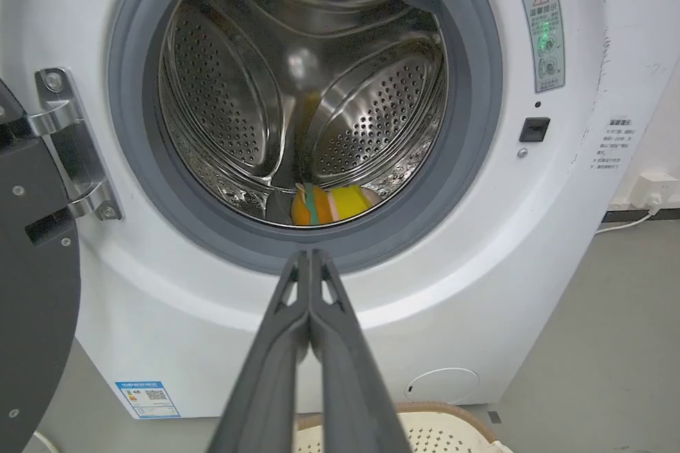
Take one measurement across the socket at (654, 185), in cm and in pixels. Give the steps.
True size ≈ 10.9 cm
Endpoints: (643, 208), (661, 172)
Size in the image = √((661 − 643)² + (208 − 172)²) = 40 px
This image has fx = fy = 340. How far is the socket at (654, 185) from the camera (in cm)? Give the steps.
Depth = focal length × true size ÷ size in the image = 340 × 10.9 ÷ 40 = 92.7 cm
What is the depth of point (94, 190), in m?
0.310
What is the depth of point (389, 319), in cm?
42.1
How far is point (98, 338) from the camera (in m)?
0.427
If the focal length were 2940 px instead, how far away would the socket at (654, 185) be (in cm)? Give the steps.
Depth = focal length × true size ÷ size in the image = 2940 × 10.9 ÷ 40 = 801.1 cm
